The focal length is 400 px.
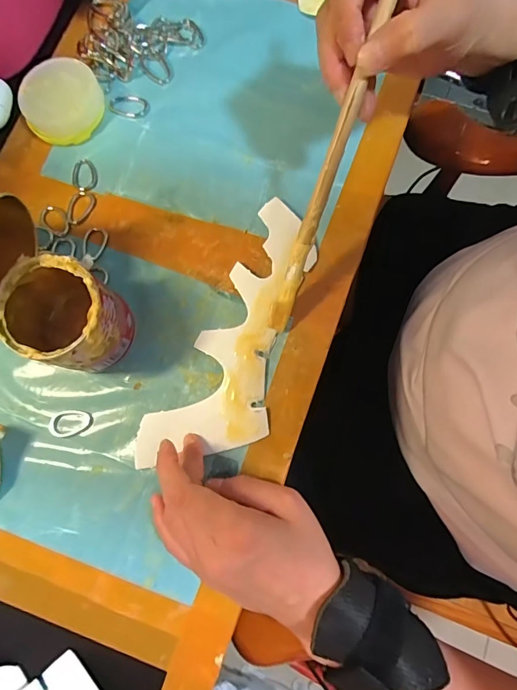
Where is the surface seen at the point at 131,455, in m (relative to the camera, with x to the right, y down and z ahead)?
(-0.093, 0.081, 0.293)

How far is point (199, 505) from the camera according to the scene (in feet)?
0.74

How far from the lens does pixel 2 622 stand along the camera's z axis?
0.888ft

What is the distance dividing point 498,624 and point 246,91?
69.1cm

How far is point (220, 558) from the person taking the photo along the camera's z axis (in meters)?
0.23

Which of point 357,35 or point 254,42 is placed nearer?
point 357,35

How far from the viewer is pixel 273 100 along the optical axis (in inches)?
13.83

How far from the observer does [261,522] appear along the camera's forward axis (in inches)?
9.19

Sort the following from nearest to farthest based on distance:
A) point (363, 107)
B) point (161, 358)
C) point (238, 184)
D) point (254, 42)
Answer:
1. point (363, 107)
2. point (161, 358)
3. point (238, 184)
4. point (254, 42)

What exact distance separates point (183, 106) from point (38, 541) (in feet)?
1.19

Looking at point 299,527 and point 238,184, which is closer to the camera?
point 299,527

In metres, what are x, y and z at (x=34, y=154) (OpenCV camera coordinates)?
(-0.191, -0.162, 0.340)

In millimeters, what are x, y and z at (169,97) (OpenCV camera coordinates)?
(-77, -215, 346)

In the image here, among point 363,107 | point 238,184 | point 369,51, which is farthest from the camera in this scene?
point 238,184

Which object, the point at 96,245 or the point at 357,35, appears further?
the point at 96,245

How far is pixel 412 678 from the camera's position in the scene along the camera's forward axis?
0.23 meters

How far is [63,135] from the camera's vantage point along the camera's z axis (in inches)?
12.93

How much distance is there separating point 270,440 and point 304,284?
0.403 ft

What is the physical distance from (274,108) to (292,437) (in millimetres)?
280

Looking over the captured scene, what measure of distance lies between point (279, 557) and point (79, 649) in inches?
6.37

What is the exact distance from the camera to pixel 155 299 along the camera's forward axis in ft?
1.03

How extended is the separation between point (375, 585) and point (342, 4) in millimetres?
337

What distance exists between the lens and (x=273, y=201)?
32.4cm
